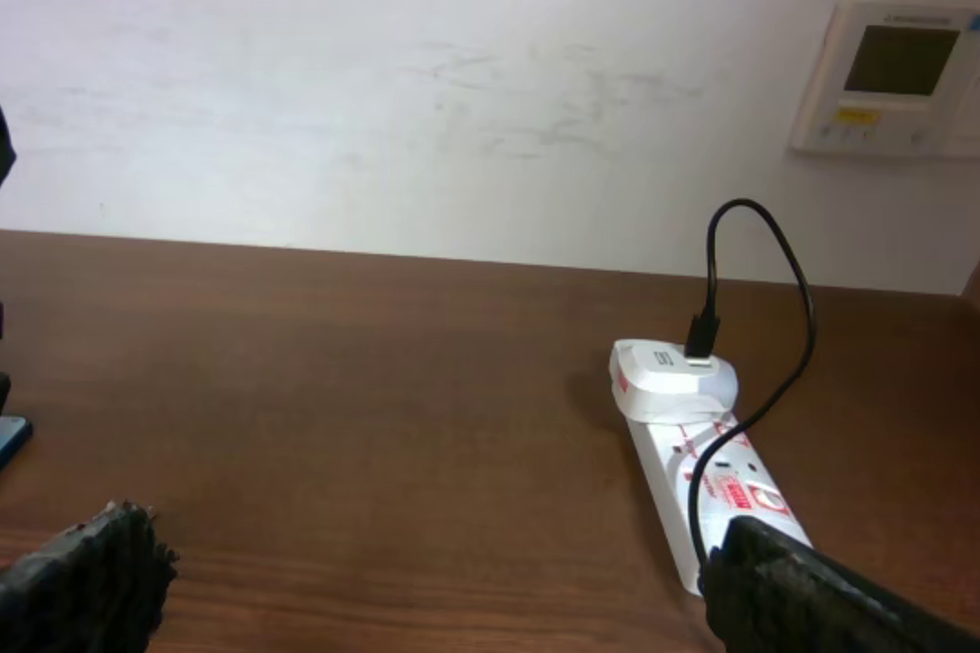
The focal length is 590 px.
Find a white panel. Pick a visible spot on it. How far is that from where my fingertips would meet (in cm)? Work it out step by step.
Where the fingertips would meet: pixel (439, 540), depth ~ 9.5 cm
White panel: pixel (901, 73), depth ~ 51.9 cm
Forward = object depth - fingertip depth = 51.9 - 9.5 = 42.4 cm
Right of the fingertips ~ 41.0 cm
Down from the fingertips ~ -25.8 cm
Distance = sqrt(forward**2 + right**2 + down**2) = sqrt(42.4**2 + 41.0**2 + (-25.8)**2) = 64.4 cm
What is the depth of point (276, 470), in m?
0.339
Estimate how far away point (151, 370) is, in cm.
41.6
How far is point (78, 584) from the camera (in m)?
0.074
